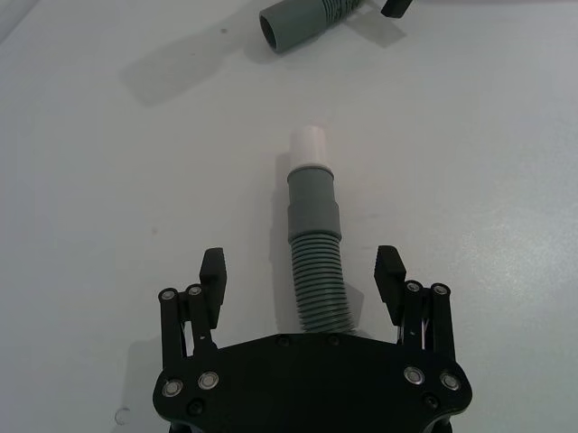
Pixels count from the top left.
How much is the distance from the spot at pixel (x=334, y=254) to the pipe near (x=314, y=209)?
2.2 centimeters
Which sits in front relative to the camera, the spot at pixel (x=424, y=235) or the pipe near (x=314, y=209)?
the pipe near (x=314, y=209)
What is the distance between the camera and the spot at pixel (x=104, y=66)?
22.2 centimeters
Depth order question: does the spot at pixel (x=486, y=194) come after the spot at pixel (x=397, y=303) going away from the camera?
yep
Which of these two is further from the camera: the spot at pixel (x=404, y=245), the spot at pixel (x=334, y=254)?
the spot at pixel (x=404, y=245)
